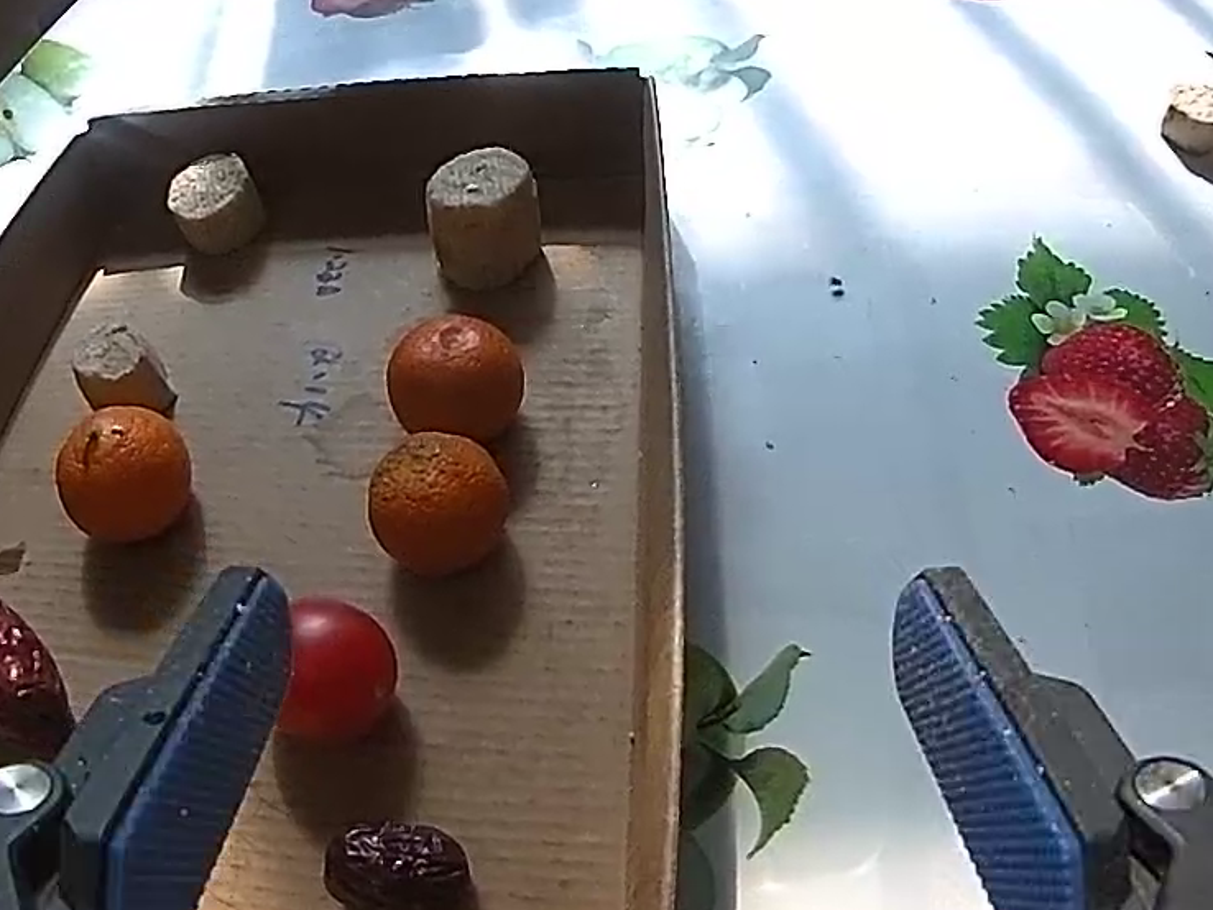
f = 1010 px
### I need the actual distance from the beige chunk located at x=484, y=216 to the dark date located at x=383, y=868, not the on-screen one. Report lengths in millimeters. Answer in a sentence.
The beige chunk located at x=484, y=216 and the dark date located at x=383, y=868 sit about 170 millimetres from each other.

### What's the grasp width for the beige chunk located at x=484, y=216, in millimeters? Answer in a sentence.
The real width of the beige chunk located at x=484, y=216 is roughly 31 millimetres.

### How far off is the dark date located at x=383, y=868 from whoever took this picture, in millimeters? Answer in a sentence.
The camera depth at the dark date located at x=383, y=868 is 159 millimetres.

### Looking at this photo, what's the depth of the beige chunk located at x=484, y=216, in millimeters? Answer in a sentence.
The beige chunk located at x=484, y=216 has a depth from the camera of 274 millimetres.

